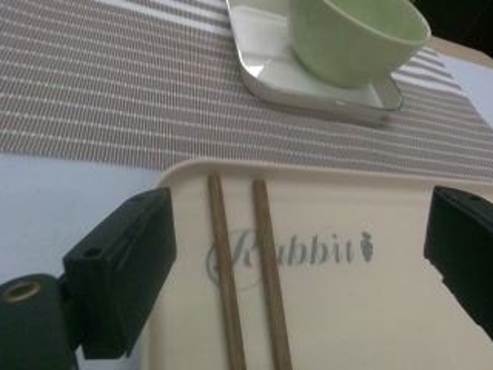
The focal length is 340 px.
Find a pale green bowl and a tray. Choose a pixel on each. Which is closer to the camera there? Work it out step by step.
Pale green bowl: at (358, 37), depth ≈ 23.2 cm
Tray: at (378, 318), depth ≈ 17.4 cm
Depths: 17.4 < 23.2
Answer: tray
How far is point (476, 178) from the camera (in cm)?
29.5
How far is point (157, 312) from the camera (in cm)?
13.7
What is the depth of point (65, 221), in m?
0.148
